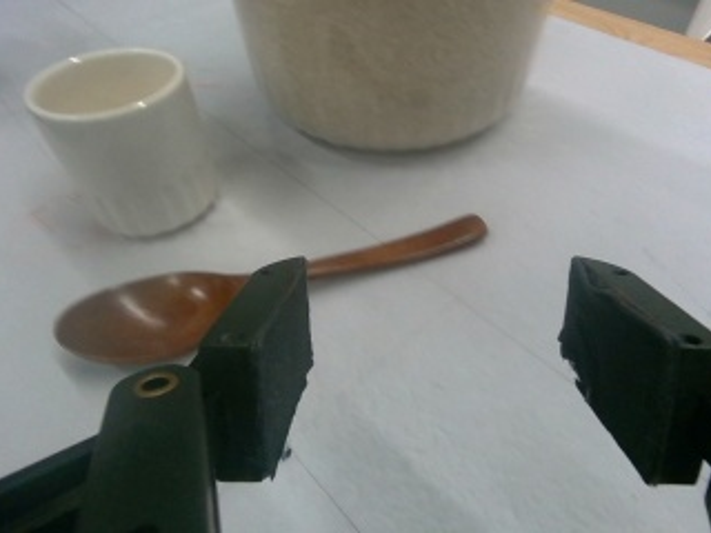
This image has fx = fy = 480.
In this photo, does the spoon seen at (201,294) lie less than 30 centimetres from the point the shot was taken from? Yep.
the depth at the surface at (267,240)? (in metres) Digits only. 0.240
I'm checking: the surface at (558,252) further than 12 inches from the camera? Nope.
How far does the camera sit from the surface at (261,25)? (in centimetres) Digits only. 24.1
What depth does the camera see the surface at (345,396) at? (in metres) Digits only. 0.183
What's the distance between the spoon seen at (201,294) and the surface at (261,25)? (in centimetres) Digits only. 13.7
